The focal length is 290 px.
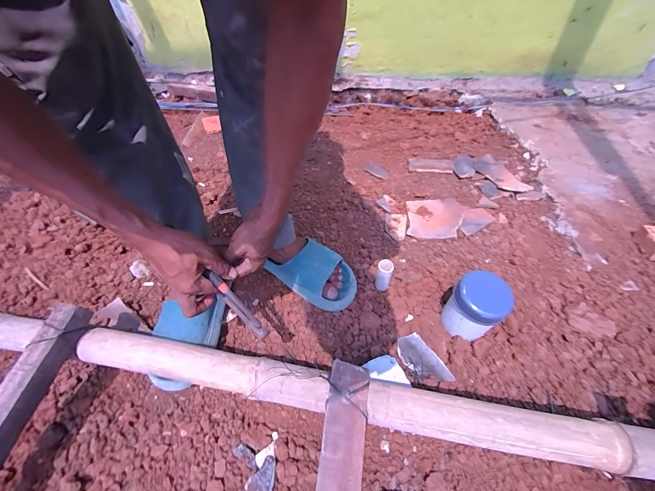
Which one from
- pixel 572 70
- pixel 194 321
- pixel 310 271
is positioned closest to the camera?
pixel 194 321

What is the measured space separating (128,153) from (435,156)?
0.868m

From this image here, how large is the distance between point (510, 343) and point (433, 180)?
0.518m

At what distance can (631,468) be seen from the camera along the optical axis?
36.7cm

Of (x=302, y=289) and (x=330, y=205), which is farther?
(x=330, y=205)

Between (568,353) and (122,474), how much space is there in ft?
2.644

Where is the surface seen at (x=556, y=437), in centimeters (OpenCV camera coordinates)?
(29.8, 25.0, 37.7)

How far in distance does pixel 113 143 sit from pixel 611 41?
1587mm

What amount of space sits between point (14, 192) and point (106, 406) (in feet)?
2.537

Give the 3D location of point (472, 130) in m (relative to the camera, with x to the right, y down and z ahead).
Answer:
(0.534, -0.425, 1.068)

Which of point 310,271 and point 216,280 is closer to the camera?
point 216,280

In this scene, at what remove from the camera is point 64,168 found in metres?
0.316

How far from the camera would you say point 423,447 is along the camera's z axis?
470 millimetres

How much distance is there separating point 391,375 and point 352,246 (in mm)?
334

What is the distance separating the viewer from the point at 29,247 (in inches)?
29.71

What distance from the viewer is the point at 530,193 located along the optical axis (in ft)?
2.753

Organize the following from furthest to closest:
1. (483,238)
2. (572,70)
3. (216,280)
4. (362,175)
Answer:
(572,70) → (362,175) → (483,238) → (216,280)

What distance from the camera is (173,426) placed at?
487 mm

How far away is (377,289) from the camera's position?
2.135 ft

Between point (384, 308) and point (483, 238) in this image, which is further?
point (483, 238)

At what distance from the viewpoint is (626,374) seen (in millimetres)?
531

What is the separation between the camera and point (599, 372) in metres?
0.540

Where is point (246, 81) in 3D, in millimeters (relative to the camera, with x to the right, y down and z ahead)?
(-115, -233, 413)
